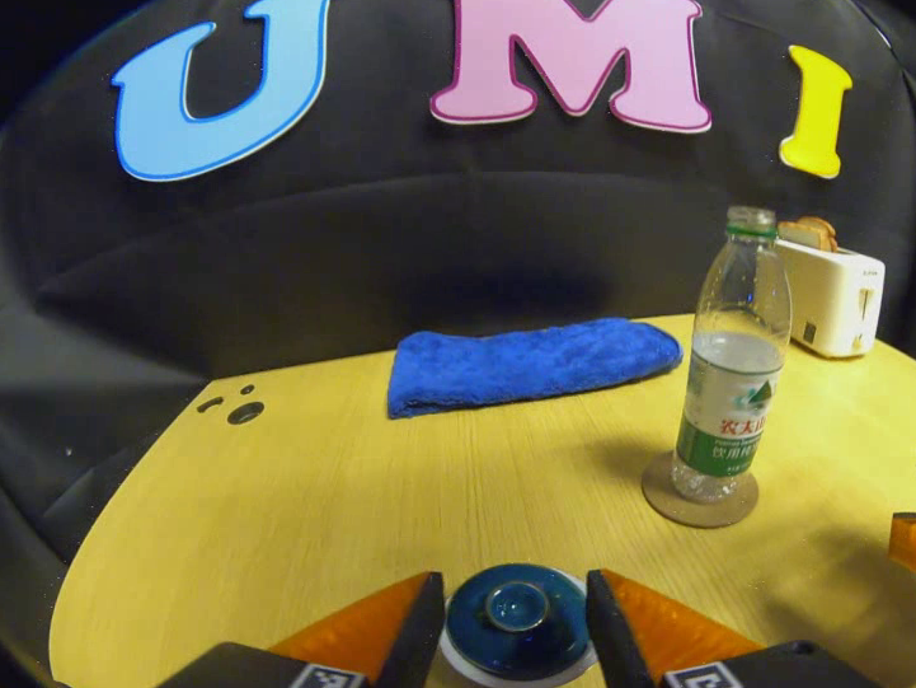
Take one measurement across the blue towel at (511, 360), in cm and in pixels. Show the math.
Real size ≈ 34.8 cm
Edge pixels: (391, 377), (674, 338)
Size in the image = √((674 - 391)² + (377 - 338)²) = 286 px
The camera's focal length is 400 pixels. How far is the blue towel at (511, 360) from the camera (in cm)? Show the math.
Depth = focal length · real size / size in the image = 400 · 34.8 / 286 = 48.7 cm
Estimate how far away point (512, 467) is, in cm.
33.5
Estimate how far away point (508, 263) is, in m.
0.489
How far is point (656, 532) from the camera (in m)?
0.248
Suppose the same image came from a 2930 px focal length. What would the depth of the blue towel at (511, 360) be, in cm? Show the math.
Depth = focal length · real size / size in the image = 2930 · 34.8 / 286 = 356.5 cm
